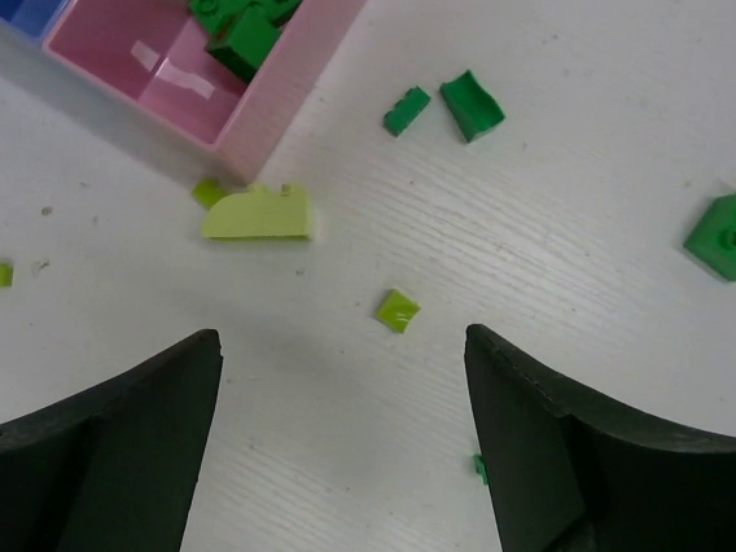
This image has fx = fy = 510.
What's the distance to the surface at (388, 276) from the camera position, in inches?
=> The range from the camera to the surface at (388, 276) is 10.1 inches.
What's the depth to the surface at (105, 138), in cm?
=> The distance from the camera to the surface at (105, 138) is 25.2 centimeters.
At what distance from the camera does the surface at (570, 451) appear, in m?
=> The estimated depth of the surface at (570, 451) from the camera is 0.076 meters.
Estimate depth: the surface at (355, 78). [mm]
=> Measured from the camera, the surface at (355, 78) is 257 millimeters away.
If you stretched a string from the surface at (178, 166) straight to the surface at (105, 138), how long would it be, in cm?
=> In the real scene, the surface at (178, 166) and the surface at (105, 138) are separated by 3.9 centimeters, point to point.
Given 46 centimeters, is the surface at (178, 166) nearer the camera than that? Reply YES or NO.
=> YES.
